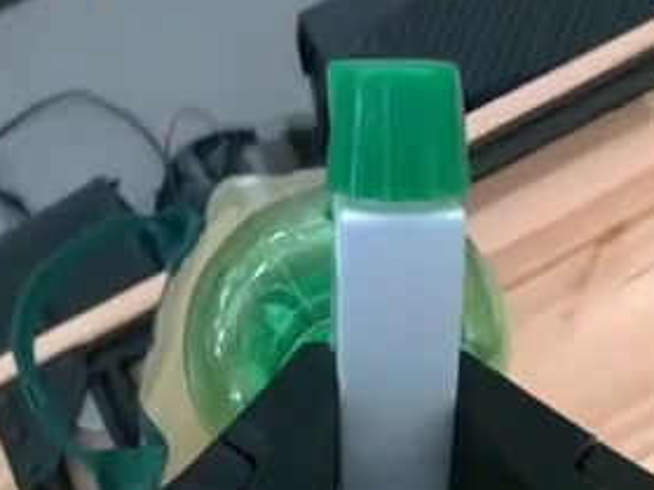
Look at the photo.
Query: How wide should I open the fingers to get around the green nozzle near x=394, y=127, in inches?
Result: Looks like 0.6 in.
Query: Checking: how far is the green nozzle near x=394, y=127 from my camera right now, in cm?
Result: Close to 8.2 cm.
